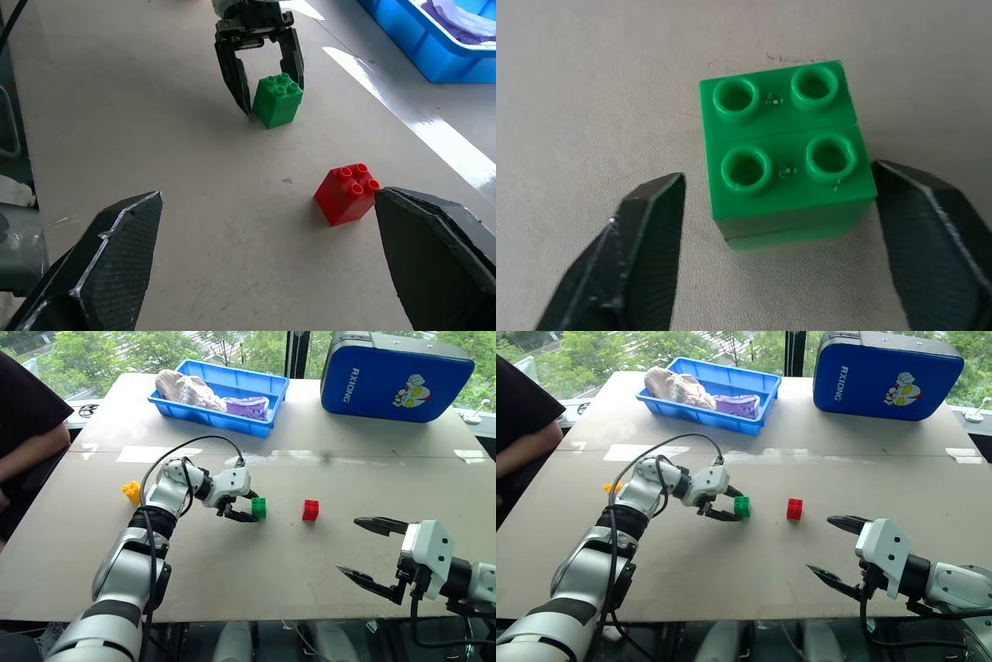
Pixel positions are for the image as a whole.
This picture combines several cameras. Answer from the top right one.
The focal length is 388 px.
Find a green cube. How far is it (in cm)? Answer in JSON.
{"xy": [783, 153], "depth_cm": 8.2}
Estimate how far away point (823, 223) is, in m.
0.091
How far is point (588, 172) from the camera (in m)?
0.119
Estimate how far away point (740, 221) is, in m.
0.081
